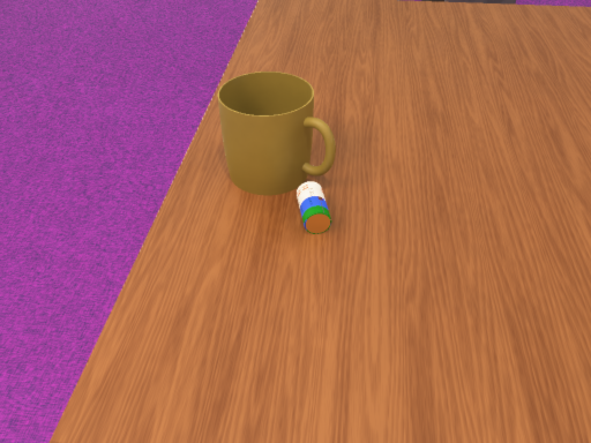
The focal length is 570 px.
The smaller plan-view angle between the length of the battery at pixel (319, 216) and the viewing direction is 8°.
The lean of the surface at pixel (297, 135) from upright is 1°.
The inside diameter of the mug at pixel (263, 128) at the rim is 9.1 centimeters.
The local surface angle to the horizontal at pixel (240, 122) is 90°.
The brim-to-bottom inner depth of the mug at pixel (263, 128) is 9.0 centimeters.
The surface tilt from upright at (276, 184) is 6°.
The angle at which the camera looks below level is 40°.
